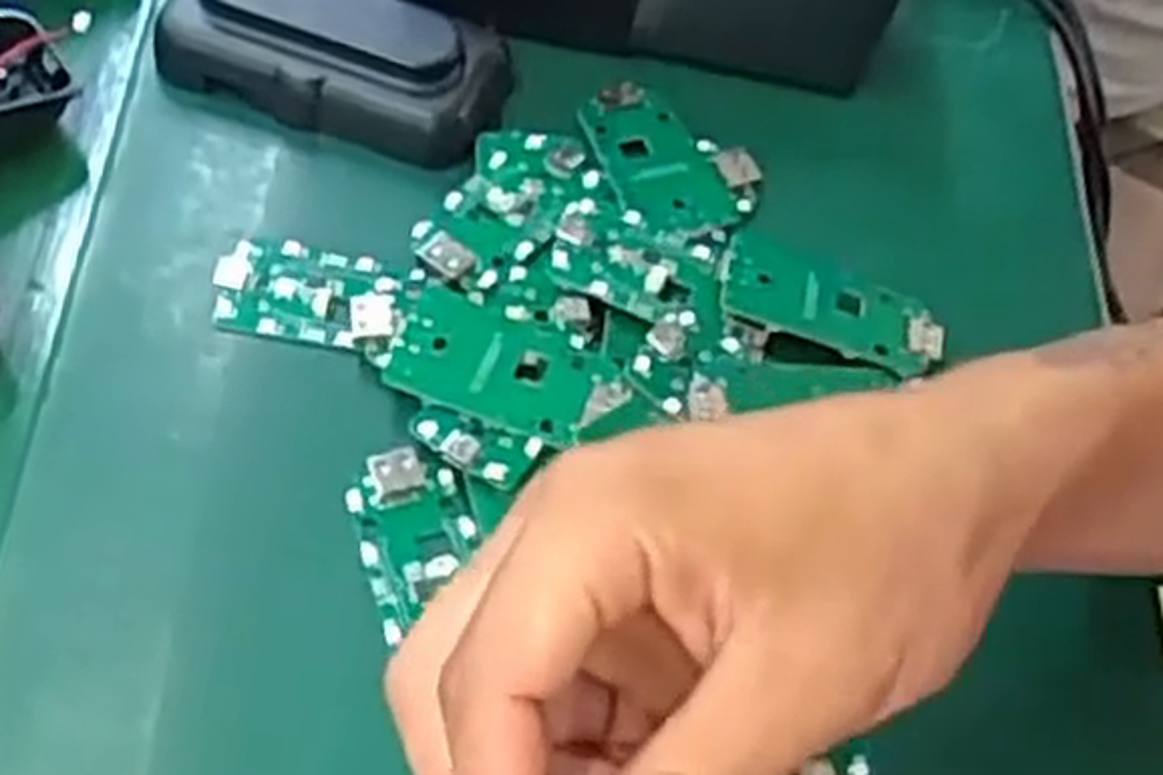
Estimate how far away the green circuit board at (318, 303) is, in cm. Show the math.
Opposite edges: (211, 277), (400, 312)
Actual size ≈ 5.4 cm
Size in the image = √((400 - 211)² + (312 - 277)²) = 192 px
Focal length ≈ 1460 px
Depth = focal length × actual size / size in the image = 1460 × 5.4 / 192 = 41.1 cm
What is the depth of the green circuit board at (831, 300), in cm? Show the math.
Opposite edges: (719, 275), (944, 353)
Actual size ≈ 6.7 cm
Size in the image = √((944 - 719)² + (353 - 275)²) = 238 px
Depth = focal length × actual size / size in the image = 1460 × 6.7 / 238 = 41.1 cm
